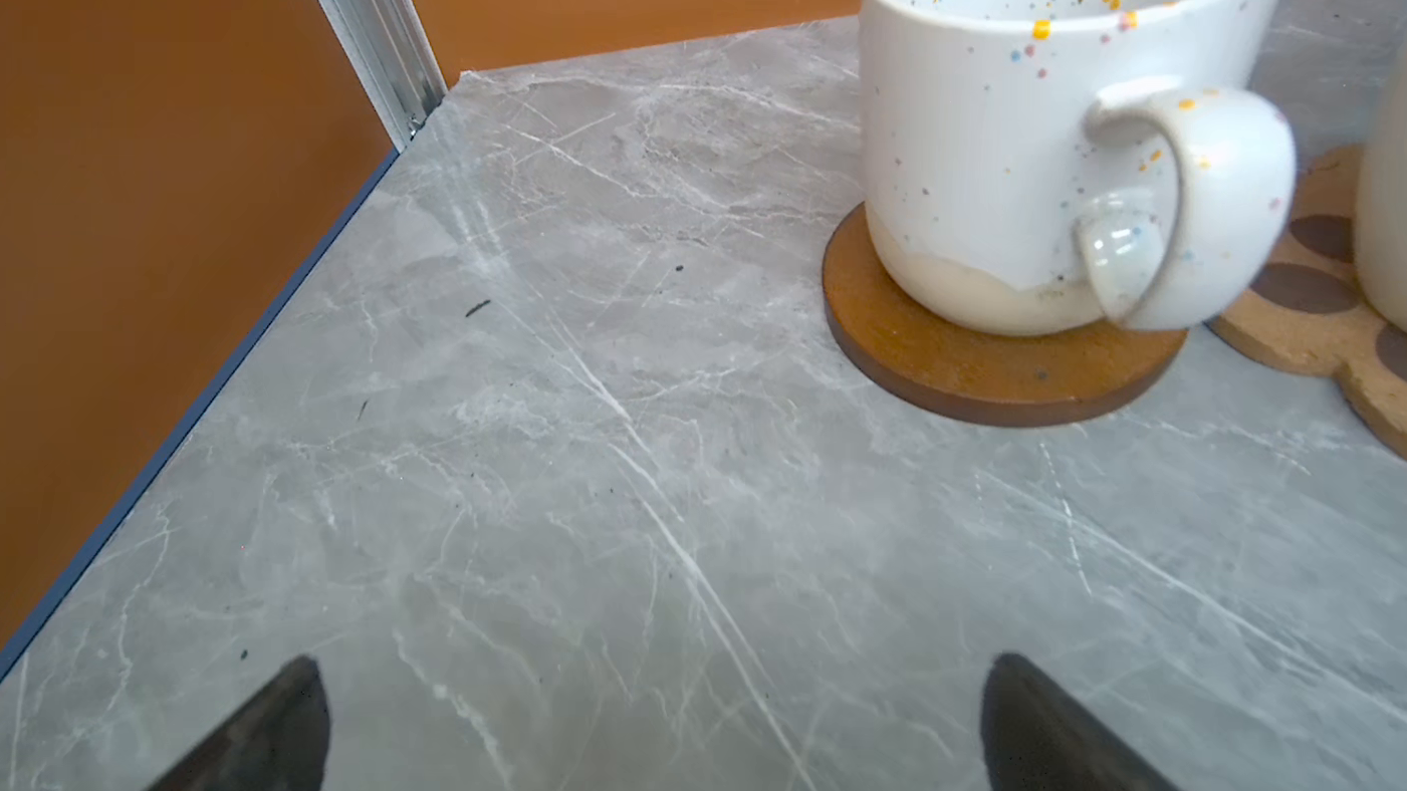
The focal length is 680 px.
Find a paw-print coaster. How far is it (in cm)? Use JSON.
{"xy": [1286, 325], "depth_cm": 19.0}
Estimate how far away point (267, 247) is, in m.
0.384
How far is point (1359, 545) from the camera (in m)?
0.155
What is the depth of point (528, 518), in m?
0.212
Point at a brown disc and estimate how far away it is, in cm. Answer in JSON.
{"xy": [965, 375], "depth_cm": 19.8}
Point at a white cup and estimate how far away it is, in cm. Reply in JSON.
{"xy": [1079, 166], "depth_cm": 14.9}
